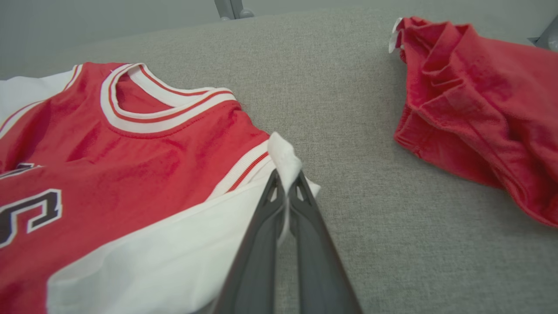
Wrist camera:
### Need to know how much deeper the point at (102, 84) is than the point at (126, 156). (in centimetres)
roughly 5cm

